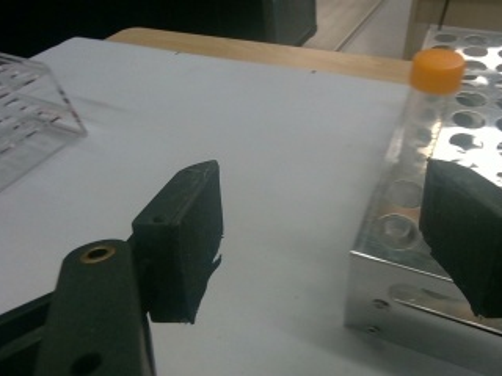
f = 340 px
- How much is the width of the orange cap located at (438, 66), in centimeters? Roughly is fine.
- About 2 centimeters
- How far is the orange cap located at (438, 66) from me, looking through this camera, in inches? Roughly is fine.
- About 5 inches
